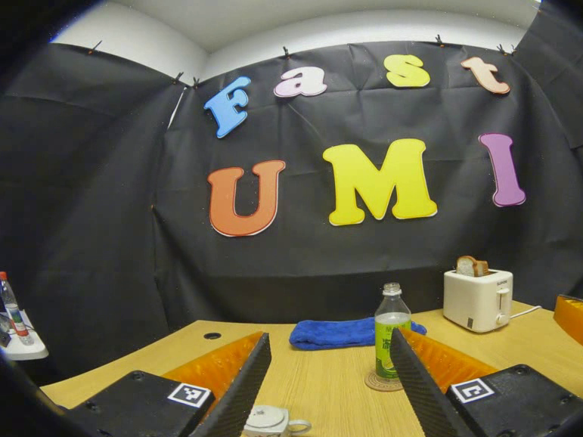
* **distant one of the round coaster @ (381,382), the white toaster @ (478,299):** white toaster
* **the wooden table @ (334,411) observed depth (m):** 0.240
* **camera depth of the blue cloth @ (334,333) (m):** 0.536
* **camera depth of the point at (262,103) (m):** 0.945
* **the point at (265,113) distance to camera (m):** 0.937
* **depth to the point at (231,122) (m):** 0.973
